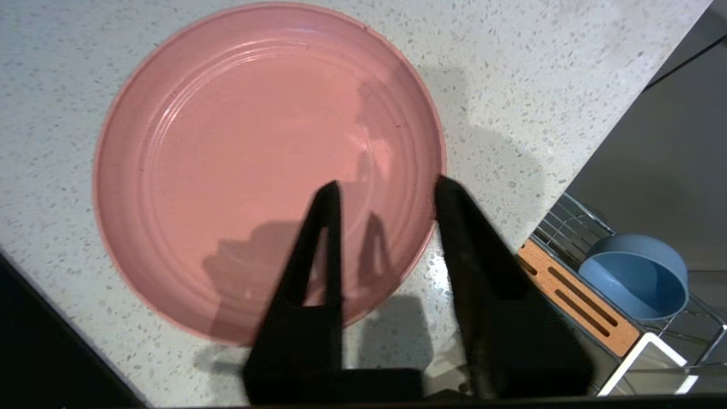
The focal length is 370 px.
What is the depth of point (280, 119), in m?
0.23
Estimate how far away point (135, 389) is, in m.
0.23
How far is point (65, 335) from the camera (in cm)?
23.0
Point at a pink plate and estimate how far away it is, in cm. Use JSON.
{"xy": [276, 104], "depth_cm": 23.6}
